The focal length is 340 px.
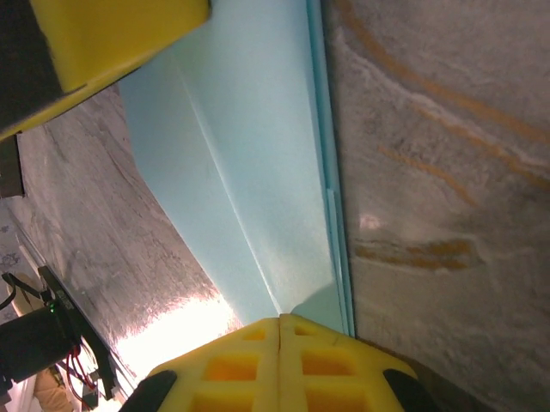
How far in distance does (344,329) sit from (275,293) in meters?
0.02

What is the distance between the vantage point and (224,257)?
0.360 ft

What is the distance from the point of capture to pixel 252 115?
8.0 centimetres

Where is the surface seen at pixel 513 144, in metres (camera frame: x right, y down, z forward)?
(0.034, -0.009, 0.047)

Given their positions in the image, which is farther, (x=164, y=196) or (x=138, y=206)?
(x=138, y=206)

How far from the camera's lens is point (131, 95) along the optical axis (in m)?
0.12

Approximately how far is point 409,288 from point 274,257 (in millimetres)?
36

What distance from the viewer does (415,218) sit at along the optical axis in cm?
6.0

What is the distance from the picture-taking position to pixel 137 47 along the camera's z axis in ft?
0.23

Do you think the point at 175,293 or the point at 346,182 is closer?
the point at 346,182

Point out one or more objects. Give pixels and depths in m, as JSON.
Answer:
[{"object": "plane", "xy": [249, 172], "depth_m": 0.087}]

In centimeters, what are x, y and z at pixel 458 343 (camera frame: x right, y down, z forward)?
(3.4, 2.5, 6.1)

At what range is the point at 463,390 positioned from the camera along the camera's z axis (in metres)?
0.06

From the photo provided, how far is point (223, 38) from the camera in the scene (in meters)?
0.08

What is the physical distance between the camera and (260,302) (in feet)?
0.34

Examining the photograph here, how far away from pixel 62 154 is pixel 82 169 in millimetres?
37

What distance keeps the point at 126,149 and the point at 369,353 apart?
123 mm
